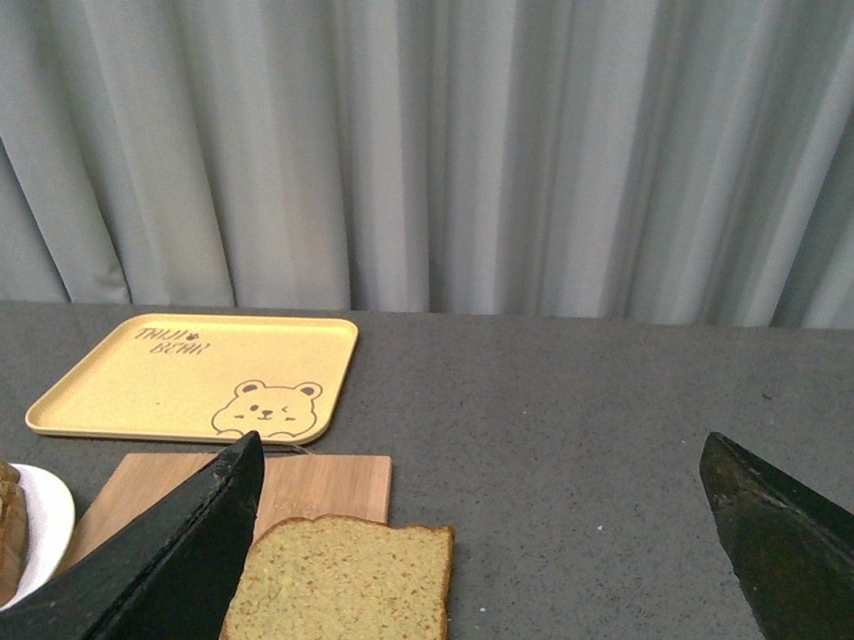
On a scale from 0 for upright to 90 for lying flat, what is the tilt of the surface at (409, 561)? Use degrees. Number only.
87
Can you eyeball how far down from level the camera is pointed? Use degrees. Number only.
29
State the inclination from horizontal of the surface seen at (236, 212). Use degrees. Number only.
89
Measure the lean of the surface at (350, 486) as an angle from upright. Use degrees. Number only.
88
